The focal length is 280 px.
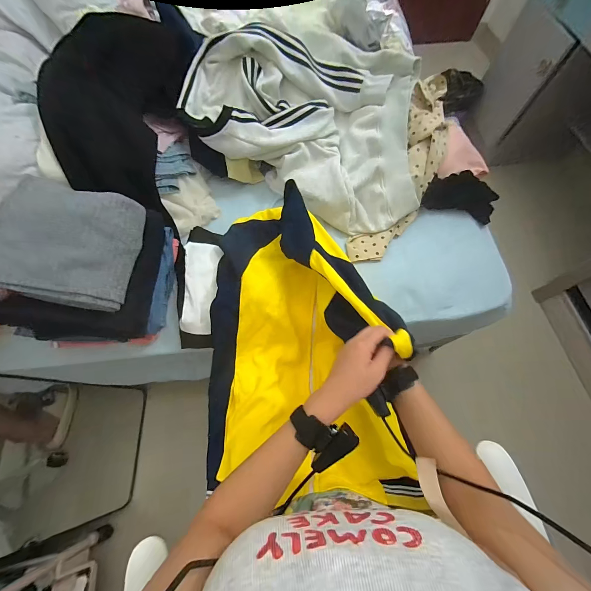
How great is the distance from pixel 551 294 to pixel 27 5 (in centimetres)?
197.6

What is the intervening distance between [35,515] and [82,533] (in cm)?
60.6

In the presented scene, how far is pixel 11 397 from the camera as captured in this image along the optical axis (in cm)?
124.5

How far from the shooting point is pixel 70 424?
130.6 cm

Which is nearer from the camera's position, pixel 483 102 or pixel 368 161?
pixel 368 161

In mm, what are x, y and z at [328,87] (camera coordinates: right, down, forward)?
(81, -512, 678)

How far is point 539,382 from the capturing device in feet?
3.847

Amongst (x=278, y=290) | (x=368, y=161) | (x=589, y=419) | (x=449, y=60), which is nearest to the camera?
(x=278, y=290)

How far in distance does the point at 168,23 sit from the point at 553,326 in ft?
5.268

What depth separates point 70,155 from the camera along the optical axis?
21.25 inches

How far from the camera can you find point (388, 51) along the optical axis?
65.7cm

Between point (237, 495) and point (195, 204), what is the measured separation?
25.14 inches

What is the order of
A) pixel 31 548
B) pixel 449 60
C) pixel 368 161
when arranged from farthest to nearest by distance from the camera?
pixel 449 60 > pixel 31 548 > pixel 368 161

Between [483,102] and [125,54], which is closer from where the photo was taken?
[125,54]

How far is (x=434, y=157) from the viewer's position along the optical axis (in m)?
0.677

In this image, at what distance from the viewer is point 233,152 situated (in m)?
0.674

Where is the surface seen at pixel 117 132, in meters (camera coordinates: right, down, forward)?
(-0.361, -0.331, 0.561)

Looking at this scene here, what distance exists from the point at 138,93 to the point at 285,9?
43.0cm

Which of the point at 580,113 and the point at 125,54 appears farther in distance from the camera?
the point at 580,113

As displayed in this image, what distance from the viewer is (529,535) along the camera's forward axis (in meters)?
0.270

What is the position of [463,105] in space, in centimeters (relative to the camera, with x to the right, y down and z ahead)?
(78.8, -89.4, 130.0)

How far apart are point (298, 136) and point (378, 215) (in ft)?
0.902

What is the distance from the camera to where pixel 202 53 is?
647 mm
